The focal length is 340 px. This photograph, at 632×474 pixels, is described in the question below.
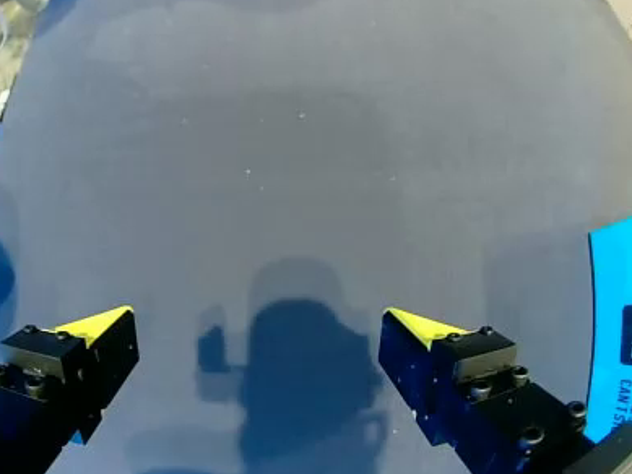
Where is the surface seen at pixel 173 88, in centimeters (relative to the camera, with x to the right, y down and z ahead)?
(-13.0, -13.7, 27.4)

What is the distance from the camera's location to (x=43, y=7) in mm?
1015

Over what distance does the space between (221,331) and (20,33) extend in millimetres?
2147

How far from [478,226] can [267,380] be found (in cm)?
20.8

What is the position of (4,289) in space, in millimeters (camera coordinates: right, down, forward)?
(-305, 68, 234)

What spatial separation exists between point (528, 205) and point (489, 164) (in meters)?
0.055

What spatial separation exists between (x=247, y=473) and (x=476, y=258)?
25.4cm

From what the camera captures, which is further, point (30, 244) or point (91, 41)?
point (91, 41)

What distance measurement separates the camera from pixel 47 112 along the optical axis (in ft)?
0.866

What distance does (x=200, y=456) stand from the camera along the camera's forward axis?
22.9 cm

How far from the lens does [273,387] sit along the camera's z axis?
242 mm

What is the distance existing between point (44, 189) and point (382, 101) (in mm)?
333

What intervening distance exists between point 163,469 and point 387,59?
0.424m

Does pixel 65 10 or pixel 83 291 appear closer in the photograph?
pixel 83 291

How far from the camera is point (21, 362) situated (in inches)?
2.22

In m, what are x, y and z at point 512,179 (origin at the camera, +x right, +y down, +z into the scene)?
(0.184, -0.046, 0.276)

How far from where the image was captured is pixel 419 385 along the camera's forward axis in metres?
0.087

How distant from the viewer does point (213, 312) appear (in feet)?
0.814

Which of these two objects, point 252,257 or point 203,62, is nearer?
point 252,257

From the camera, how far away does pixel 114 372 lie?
8.5 cm

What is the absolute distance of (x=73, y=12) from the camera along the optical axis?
0.287 metres
